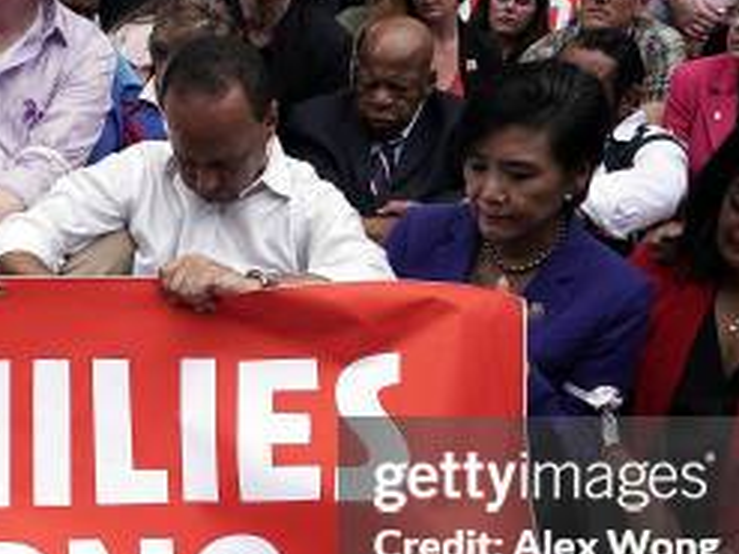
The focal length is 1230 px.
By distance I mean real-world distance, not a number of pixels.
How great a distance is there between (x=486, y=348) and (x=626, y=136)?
1.62 meters

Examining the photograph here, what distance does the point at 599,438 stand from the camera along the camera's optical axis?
9.15 feet

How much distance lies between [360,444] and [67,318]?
0.61 metres

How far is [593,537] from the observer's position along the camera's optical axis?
2.68 m

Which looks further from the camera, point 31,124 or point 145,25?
point 145,25

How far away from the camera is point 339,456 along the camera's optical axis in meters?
2.34

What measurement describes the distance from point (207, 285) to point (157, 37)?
6.70 ft

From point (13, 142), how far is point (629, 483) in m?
1.82

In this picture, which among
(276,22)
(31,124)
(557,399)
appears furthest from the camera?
(276,22)

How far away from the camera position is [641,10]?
491 cm

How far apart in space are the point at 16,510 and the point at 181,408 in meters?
0.36

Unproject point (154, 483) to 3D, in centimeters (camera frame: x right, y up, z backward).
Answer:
(-40, -39, -226)

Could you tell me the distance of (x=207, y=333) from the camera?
7.75 ft

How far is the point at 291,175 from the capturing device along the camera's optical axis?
291 cm

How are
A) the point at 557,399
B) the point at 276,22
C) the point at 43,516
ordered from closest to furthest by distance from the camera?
the point at 43,516, the point at 557,399, the point at 276,22

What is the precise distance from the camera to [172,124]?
270cm

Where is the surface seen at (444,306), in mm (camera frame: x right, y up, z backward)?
(141, -59, -2451)

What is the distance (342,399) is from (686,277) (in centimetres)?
97

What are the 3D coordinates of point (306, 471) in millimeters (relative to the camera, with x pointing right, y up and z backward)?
(-119, -366, -2314)

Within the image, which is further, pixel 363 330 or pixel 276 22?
pixel 276 22

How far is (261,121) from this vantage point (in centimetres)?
278

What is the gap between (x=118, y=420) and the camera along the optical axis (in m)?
2.28

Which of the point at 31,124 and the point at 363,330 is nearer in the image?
the point at 363,330
